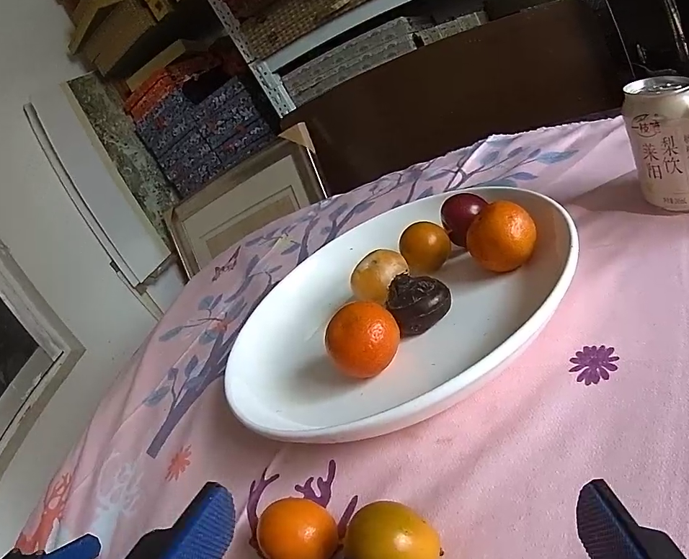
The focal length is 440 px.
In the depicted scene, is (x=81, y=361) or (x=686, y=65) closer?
(x=686, y=65)

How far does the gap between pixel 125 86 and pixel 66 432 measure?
4.087 feet

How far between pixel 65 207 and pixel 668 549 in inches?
63.87

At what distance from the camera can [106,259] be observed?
1.39m

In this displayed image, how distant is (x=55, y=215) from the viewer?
4.100 ft

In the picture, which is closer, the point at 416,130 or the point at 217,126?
the point at 416,130

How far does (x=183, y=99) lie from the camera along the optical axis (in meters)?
1.42

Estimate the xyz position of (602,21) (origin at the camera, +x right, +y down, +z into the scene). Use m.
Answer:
(0.552, -0.641, 0.781)

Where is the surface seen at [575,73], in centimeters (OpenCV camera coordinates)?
(51.5, -52.1, 87.6)

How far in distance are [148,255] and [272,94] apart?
722mm

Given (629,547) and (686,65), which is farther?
(686,65)

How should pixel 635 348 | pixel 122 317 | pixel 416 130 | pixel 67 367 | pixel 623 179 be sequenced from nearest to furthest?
pixel 635 348
pixel 623 179
pixel 416 130
pixel 67 367
pixel 122 317

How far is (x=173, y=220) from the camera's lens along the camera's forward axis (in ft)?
5.01

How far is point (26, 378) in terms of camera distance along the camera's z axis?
1144 millimetres

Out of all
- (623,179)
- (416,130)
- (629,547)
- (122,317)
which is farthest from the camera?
(122,317)

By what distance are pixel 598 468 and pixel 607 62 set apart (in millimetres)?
1035

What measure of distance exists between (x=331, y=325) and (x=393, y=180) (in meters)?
0.37

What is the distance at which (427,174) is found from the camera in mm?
518

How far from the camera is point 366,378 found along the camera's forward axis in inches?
10.51

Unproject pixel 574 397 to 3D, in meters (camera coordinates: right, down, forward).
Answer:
(0.106, 0.053, 0.181)

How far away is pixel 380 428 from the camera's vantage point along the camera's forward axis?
0.628 feet

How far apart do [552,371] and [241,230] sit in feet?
4.29

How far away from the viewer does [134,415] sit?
16.76 inches
